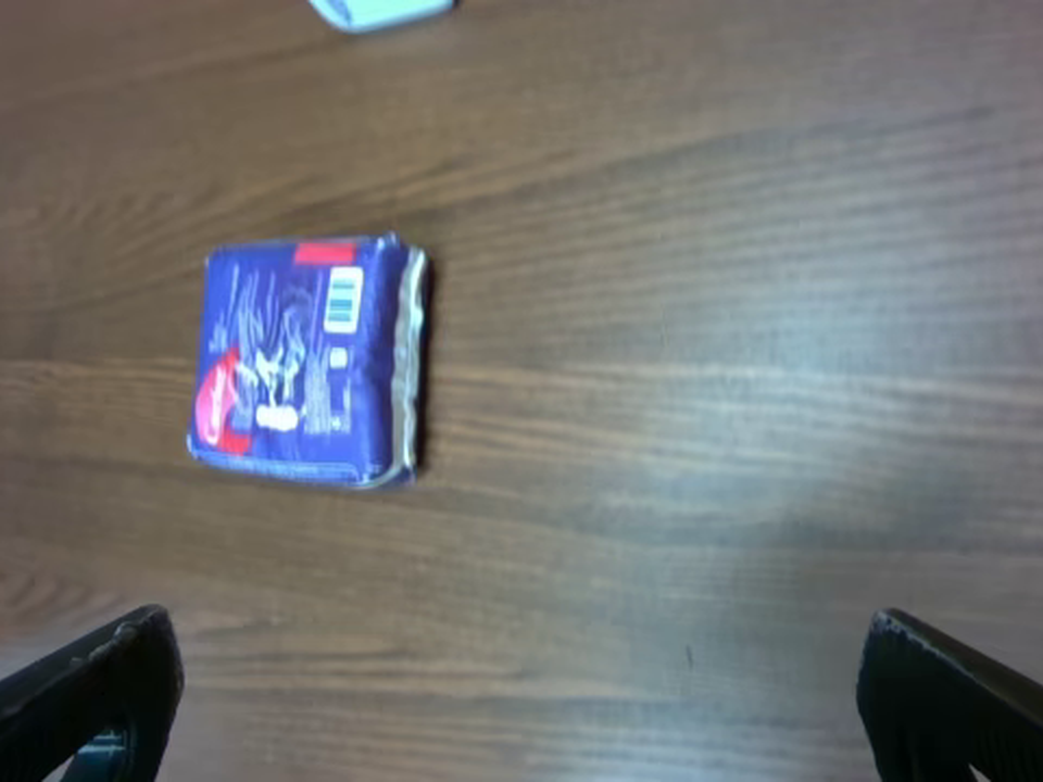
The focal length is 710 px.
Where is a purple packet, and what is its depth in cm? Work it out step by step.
Location: (311, 300)
Opposite edges: (299, 482), (313, 239)
Size in the image = √((313 − 299)² + (482 − 239)²) = 243 px
True size ≈ 13.1 cm
Distance from the camera = focal length × true size / size in the image = 710 × 13.1 / 243 = 38.3 cm
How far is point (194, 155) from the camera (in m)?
0.493
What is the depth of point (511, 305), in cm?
39.5
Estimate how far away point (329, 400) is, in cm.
36.4
